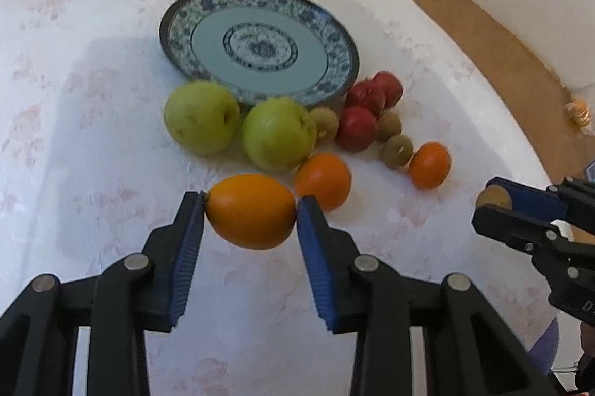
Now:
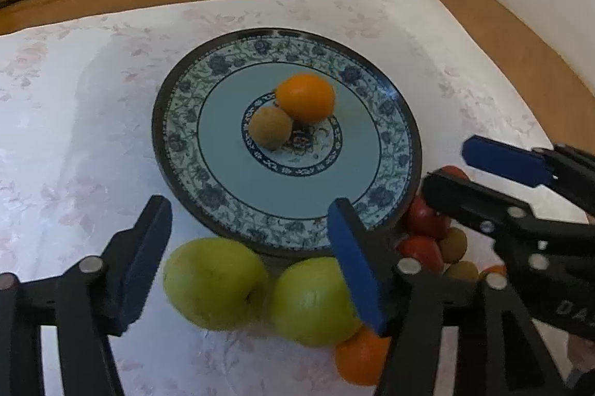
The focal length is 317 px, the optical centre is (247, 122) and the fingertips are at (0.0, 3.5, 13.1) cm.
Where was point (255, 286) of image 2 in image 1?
[230, 110]
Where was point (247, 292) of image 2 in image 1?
[224, 113]
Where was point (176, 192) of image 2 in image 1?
[175, 69]
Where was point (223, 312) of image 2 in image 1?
[205, 137]
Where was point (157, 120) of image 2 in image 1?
[163, 30]
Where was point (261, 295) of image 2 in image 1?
[235, 123]
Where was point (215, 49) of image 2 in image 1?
out of view
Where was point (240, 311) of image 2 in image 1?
[219, 133]
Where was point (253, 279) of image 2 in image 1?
[228, 104]
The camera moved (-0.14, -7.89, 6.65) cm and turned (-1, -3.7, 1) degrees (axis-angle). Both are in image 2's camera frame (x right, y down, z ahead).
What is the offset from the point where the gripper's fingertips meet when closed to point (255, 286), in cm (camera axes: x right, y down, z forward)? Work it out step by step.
Match in image 1: (230, 110)
Lens distortion: too large to triangulate
Depth by eye ≈ 12.1 cm
Right of the camera ≈ 0.3 cm
Down from the camera ≈ 6.9 cm
From the fingertips = (right, down, depth) - fingertips = (0.3, 6.9, 12.1) - (0.0, 3.5, 13.1) = (0.3, 3.4, -1.0) cm
Between the fingers? no
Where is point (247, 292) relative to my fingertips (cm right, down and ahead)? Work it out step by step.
Match in image 1: (224, 113)
Lens distortion: too large to triangulate
Depth by eye ≈ 11.8 cm
Right of the camera ≈ 0.0 cm
Down from the camera ≈ 7.0 cm
From the fingertips = (right, down, depth) - fingertips = (0.0, 7.0, 11.8) - (0.0, 3.5, 13.1) = (0.0, 3.5, -1.3) cm
Between the fingers? no
